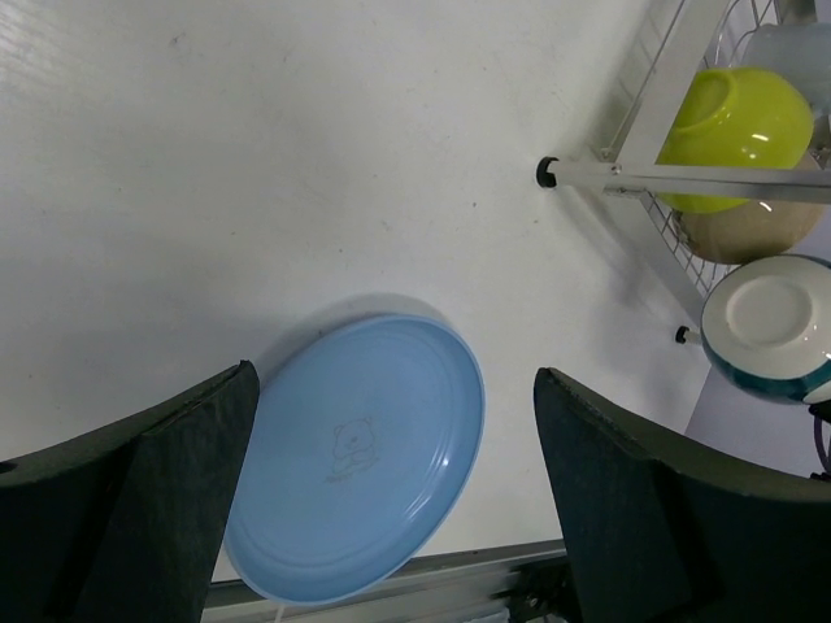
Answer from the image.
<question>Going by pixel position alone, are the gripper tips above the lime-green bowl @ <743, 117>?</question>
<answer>No.</answer>
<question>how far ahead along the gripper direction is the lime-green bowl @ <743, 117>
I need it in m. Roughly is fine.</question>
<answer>~0.23 m.</answer>
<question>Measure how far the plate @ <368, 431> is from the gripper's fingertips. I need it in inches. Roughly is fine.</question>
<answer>~8 in.</answer>
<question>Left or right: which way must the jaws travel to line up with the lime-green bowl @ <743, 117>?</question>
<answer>Right.</answer>
